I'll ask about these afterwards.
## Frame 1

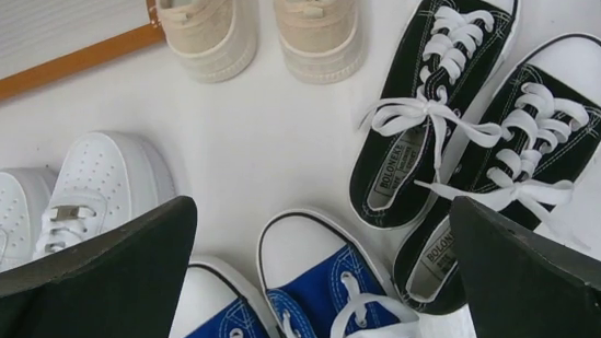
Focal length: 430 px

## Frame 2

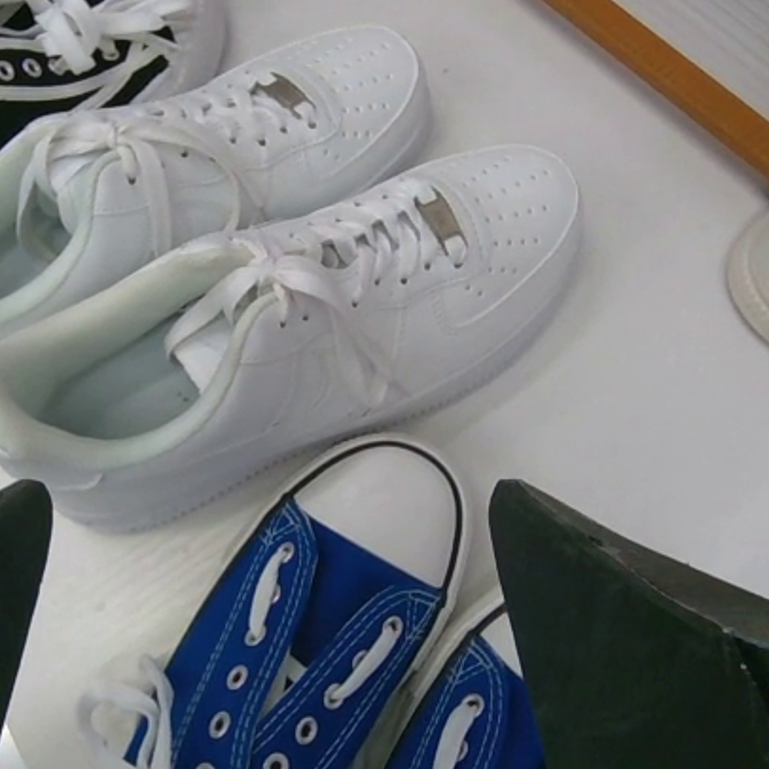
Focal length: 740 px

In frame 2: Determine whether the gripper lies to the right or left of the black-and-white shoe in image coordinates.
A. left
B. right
B.
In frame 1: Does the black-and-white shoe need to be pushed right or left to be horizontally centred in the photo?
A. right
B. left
B.
